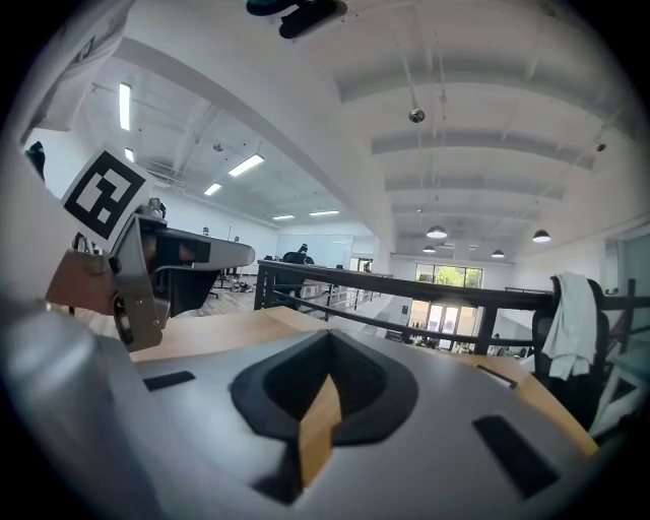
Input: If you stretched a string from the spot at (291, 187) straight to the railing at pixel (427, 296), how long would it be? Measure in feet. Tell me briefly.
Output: Just about 17.1 feet.
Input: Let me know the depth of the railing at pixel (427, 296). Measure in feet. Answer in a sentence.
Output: It's roughly 2.1 feet from the lens.
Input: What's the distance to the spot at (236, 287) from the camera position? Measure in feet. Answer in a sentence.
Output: Its depth is about 12.8 feet.
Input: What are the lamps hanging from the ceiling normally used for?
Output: Lighting up the room
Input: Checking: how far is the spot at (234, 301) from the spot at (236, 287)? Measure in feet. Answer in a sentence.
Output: The distance is about 3.8 feet.
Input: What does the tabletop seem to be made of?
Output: Light-coloured wood
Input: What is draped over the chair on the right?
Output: A white cloth or garment
